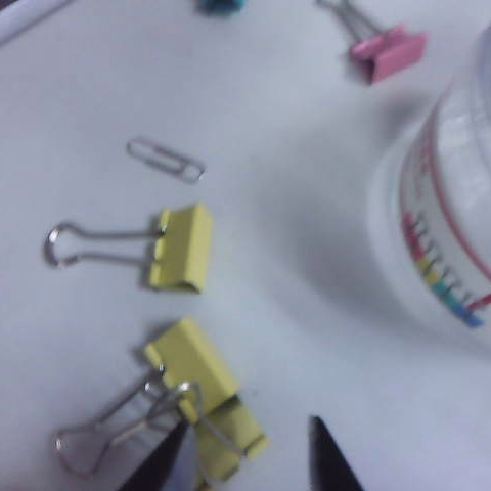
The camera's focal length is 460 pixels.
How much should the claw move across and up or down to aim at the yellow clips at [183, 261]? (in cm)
left: 2.6 cm / up: 0.8 cm

